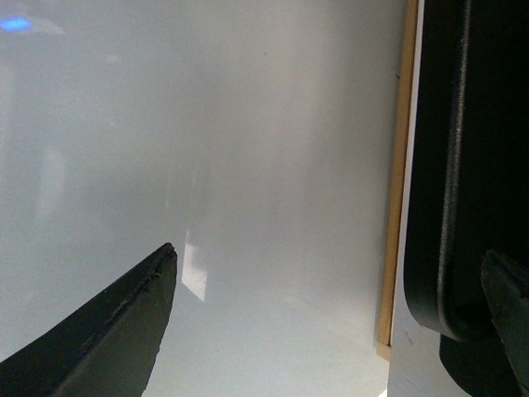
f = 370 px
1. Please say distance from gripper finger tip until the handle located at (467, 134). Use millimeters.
About 52 mm straight-line.
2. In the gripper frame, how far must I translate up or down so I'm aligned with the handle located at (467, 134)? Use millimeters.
Go 28 mm up.
